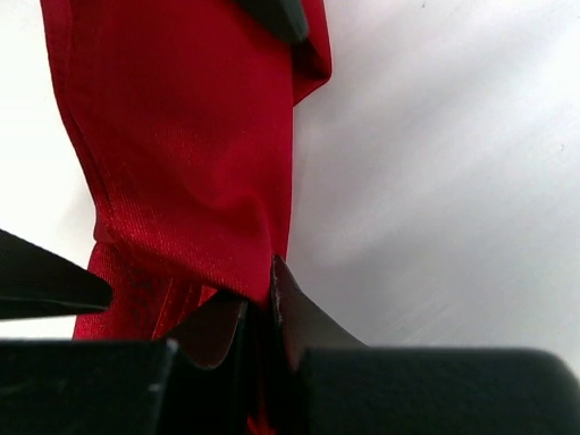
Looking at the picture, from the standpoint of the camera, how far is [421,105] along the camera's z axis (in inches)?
6.44

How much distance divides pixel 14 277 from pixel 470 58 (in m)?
0.161

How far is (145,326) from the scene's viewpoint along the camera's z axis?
140 millimetres

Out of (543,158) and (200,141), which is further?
(543,158)

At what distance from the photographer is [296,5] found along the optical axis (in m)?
0.107

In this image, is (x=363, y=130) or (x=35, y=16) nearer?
(x=363, y=130)

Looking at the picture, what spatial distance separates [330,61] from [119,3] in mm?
84

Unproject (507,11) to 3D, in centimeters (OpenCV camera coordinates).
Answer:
(8.0, -7.6, 16.6)

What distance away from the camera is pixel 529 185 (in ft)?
0.491

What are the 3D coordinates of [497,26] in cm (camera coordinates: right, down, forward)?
(7.6, -7.0, 16.5)

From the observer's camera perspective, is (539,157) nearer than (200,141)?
No

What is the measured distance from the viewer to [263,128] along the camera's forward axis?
5.78 inches

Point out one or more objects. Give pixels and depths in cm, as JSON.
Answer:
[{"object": "napkin", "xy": [187, 147], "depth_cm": 12.4}]

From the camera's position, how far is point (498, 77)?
0.526 feet

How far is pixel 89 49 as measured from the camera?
0.370 ft

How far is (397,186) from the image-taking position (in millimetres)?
158

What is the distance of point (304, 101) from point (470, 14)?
0.228 feet

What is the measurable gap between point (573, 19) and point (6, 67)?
0.245 meters
